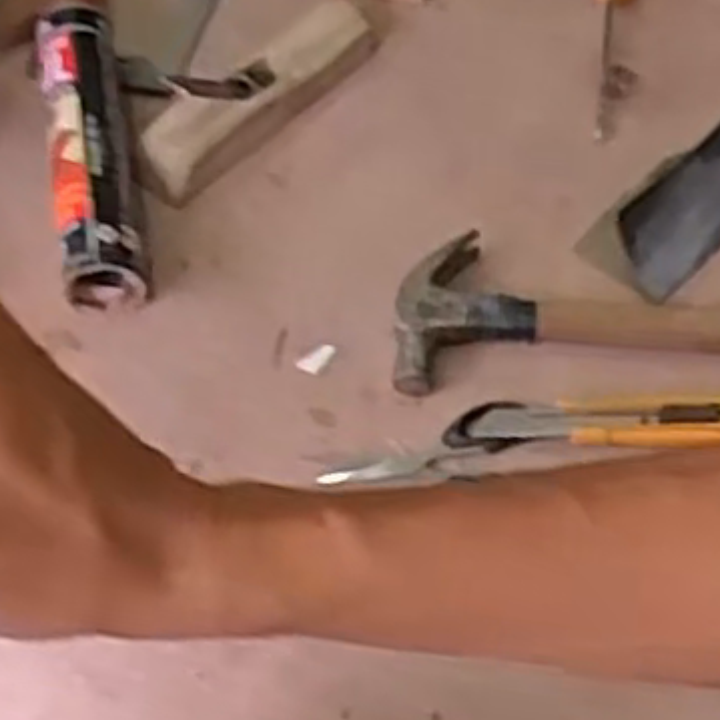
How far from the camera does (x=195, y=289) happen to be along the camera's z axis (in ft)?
2.654

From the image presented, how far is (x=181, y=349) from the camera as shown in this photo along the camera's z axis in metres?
0.782

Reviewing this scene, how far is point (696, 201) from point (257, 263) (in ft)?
0.899

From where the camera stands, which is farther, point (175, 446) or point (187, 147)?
point (187, 147)

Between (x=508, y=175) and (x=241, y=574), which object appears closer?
(x=241, y=574)

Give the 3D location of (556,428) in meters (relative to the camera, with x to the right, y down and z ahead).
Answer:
(0.112, 0.039, 0.729)

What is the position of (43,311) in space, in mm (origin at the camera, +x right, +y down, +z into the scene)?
(-191, -28, 805)

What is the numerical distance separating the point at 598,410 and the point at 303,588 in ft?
1.450

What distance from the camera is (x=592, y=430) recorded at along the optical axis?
72.1 centimetres

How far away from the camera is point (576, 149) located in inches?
34.02

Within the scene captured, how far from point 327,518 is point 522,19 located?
2.241 ft

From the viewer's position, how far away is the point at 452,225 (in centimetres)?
82.2

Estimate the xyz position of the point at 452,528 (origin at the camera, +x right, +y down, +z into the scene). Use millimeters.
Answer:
(23, 42, 322)

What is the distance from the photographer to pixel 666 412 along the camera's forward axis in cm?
71.9

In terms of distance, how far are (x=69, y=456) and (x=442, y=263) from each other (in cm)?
52.2

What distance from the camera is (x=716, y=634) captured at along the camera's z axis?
0.333 metres

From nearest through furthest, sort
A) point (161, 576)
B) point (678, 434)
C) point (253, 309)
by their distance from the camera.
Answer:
1. point (161, 576)
2. point (678, 434)
3. point (253, 309)

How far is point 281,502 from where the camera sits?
0.334 metres

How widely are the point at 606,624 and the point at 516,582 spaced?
0.092 feet

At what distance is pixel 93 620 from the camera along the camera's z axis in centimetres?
29.8

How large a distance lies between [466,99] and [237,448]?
0.302 metres

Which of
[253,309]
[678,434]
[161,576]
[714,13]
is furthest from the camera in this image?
[714,13]

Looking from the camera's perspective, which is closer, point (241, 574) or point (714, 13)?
point (241, 574)
